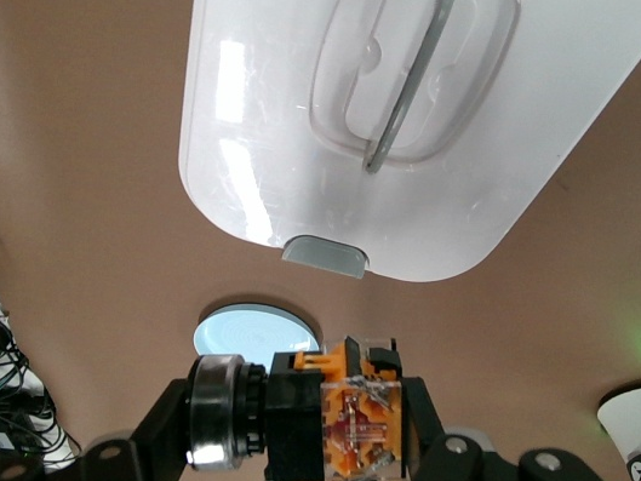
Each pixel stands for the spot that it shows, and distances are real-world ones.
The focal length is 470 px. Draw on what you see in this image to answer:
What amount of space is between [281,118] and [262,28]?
54 millimetres

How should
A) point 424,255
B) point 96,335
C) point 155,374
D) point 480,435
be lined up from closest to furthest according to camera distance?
point 424,255, point 96,335, point 155,374, point 480,435

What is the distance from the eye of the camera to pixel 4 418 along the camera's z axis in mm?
887

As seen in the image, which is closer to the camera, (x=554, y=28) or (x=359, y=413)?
(x=359, y=413)

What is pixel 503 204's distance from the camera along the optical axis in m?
0.311

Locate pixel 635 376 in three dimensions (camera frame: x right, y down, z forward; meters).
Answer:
(0.481, 0.207, 0.709)

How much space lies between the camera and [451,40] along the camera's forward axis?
24.3 cm

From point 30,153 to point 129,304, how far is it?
256 mm

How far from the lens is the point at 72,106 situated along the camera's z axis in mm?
458

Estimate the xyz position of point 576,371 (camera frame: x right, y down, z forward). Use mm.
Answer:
(390, 200, 711)

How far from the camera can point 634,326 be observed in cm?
63.1

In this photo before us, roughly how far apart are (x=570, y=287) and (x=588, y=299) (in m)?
0.037

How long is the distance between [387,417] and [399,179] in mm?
192

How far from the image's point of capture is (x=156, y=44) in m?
0.410

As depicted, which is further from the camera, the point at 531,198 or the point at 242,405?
the point at 531,198

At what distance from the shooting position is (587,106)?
0.261 metres

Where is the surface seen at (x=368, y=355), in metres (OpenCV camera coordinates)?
(0.015, 0.037, 0.150)

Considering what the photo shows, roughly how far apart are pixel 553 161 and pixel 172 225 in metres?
0.423

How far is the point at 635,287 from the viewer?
0.580m

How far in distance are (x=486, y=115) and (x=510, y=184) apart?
0.178 ft

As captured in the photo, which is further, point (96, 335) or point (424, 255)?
point (96, 335)

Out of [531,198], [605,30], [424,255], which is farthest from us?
[424,255]

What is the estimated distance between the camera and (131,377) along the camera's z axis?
2.665ft
